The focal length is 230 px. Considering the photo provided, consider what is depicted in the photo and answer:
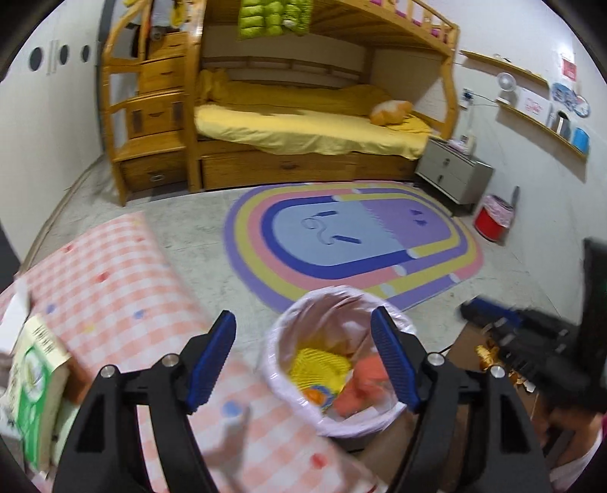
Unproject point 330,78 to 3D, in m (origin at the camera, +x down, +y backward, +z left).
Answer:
(-2.033, -2.090, -0.318)

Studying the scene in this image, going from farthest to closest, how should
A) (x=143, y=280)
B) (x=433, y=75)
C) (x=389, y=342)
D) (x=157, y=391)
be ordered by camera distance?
1. (x=433, y=75)
2. (x=143, y=280)
3. (x=389, y=342)
4. (x=157, y=391)

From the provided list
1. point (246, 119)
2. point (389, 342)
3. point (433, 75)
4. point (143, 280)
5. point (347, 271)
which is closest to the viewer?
point (389, 342)

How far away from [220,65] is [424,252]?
2.392m

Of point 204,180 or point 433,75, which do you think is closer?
point 204,180

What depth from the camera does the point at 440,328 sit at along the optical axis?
2.375ft

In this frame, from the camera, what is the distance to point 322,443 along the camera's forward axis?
0.526 ft

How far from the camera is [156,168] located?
3.423 ft

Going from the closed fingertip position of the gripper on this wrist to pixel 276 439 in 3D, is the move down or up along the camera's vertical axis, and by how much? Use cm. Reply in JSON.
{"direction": "down", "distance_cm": 11.0}

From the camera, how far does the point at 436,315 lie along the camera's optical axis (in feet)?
2.512

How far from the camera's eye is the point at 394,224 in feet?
3.810

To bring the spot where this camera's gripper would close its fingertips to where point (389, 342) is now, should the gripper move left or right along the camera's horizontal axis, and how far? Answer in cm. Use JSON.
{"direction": "right", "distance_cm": 3.4}

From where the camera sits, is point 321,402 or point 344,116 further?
point 344,116

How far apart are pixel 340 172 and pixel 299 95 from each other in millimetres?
1107

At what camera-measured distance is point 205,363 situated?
6.9 cm

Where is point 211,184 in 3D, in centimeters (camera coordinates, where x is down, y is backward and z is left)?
(-38.7, -113.9, 48.6)

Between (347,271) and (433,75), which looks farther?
(433,75)

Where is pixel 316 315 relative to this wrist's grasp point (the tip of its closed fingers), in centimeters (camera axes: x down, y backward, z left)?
(8.1, -31.9, -2.8)

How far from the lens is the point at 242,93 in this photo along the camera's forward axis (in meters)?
1.618

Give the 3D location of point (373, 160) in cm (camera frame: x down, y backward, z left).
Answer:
(-63.4, -139.6, -46.5)

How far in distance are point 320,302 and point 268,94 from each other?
2.022 meters

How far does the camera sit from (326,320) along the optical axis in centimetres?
46.7

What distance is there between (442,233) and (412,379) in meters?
1.377

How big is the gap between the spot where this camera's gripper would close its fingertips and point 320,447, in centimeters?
13.4

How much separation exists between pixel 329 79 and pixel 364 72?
0.486 meters

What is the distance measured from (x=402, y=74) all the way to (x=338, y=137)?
156.7 cm

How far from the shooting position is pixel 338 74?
2077 mm
